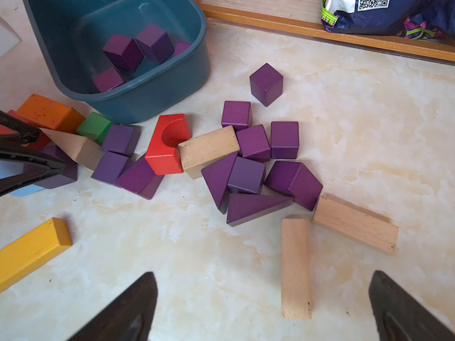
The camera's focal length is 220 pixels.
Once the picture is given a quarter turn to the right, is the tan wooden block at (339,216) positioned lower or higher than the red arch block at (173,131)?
lower
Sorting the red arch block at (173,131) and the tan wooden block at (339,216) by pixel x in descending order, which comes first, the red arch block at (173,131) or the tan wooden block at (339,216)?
the tan wooden block
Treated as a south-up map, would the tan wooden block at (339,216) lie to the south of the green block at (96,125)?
no
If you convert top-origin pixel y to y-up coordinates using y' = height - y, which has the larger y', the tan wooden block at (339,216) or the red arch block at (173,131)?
the red arch block
